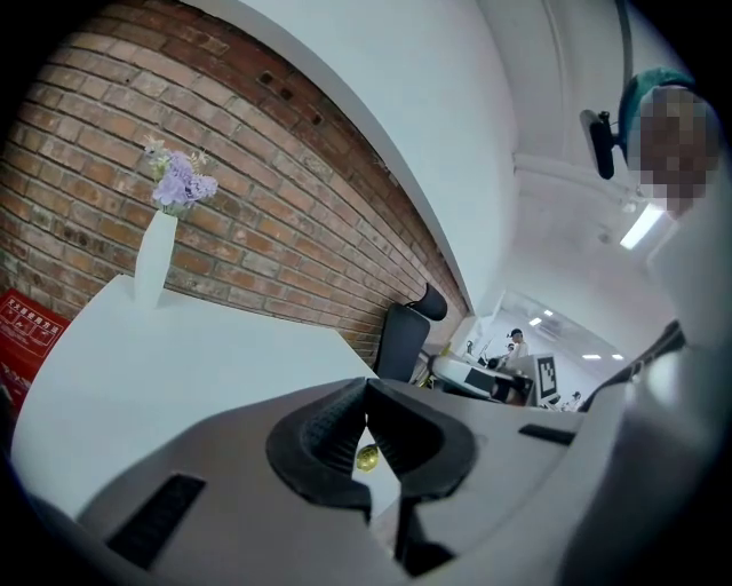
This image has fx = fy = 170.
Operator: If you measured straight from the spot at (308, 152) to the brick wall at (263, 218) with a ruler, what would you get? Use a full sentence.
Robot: A string stretched from the spot at (308, 152) to the brick wall at (263, 218) would measure 240 millimeters.
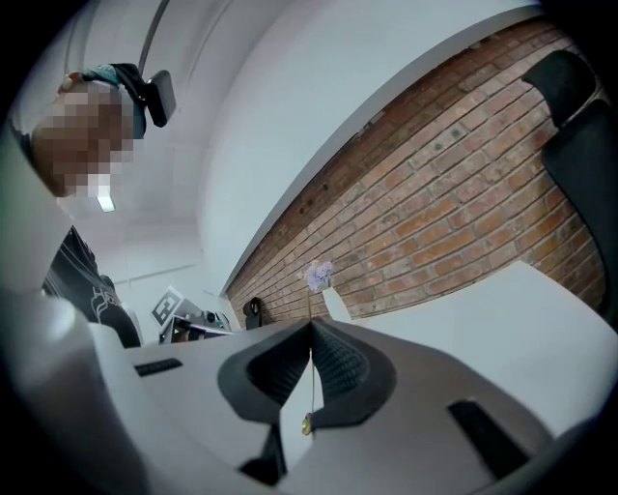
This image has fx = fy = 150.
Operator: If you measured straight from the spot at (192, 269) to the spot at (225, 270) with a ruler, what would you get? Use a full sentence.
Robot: A string stretched from the spot at (192, 269) to the spot at (225, 270) would measure 1433 millimeters.
